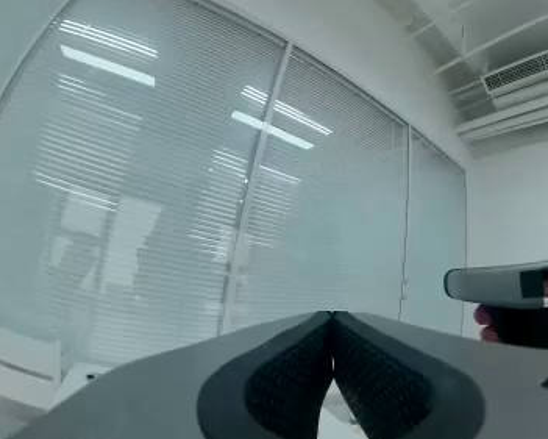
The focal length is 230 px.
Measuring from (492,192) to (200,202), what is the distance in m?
2.86

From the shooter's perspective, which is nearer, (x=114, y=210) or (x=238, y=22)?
(x=114, y=210)

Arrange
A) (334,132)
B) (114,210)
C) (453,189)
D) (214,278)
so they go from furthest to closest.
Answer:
(453,189) > (334,132) > (214,278) > (114,210)

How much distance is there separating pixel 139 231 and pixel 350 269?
3.349ft

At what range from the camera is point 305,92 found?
1.21 metres

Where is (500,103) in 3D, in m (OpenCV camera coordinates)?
(2.212, -1.149, 1.501)

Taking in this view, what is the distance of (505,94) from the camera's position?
1.40 meters

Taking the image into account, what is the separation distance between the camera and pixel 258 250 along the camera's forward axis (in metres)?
1.04

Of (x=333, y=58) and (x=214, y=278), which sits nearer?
(x=214, y=278)

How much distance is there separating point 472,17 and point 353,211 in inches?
92.62

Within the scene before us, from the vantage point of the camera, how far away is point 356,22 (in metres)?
1.50

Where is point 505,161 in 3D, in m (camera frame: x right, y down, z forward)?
(2.596, -0.629, 1.831)

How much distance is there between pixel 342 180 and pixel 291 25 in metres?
1.05

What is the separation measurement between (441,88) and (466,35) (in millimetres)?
692

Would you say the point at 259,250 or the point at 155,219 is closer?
the point at 155,219

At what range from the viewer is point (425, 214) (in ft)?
5.32

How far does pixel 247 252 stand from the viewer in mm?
1019

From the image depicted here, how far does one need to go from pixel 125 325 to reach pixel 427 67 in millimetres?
3274

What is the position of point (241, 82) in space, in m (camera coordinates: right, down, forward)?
(-0.180, -0.660, 1.050)

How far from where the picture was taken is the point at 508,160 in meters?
1.80

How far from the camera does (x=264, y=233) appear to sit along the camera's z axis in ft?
3.47

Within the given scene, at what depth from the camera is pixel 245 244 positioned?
1020 mm

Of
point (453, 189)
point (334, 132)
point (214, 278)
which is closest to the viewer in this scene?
point (214, 278)
